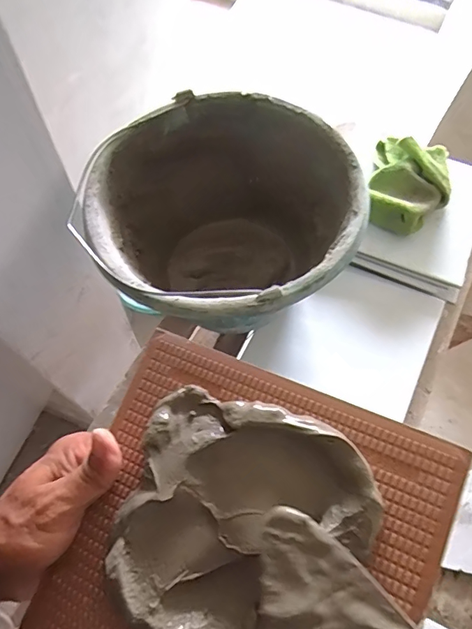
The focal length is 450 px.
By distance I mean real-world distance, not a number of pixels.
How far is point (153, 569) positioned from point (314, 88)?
2.07m

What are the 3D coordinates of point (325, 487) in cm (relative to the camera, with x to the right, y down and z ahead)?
(4.8, 9.3, 24.3)

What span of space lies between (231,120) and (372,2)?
201.5 cm

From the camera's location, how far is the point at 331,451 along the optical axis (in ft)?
0.80

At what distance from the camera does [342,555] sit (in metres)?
0.20

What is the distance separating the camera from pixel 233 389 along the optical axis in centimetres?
27.7

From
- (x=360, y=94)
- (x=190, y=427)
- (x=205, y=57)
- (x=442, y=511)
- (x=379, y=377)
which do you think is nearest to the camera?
(x=442, y=511)

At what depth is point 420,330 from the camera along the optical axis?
55.3 centimetres

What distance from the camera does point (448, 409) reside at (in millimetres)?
1367

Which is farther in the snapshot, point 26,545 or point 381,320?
point 381,320

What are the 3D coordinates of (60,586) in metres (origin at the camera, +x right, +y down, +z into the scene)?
(-0.103, 0.160, 0.267)

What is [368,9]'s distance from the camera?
80.32 inches

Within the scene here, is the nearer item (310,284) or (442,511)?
(442,511)

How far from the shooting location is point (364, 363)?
0.56 m

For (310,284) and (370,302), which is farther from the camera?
(370,302)

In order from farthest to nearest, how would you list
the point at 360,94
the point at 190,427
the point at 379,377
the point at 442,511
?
the point at 360,94 > the point at 379,377 > the point at 190,427 > the point at 442,511

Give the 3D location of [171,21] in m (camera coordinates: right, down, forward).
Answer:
(-0.182, -0.833, 1.290)

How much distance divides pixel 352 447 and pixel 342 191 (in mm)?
325

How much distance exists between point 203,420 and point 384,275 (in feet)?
1.24

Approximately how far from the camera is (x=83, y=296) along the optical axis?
0.61 meters

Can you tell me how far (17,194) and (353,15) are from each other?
222.0 centimetres

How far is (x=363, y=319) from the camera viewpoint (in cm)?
56.7

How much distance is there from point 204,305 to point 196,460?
161 millimetres
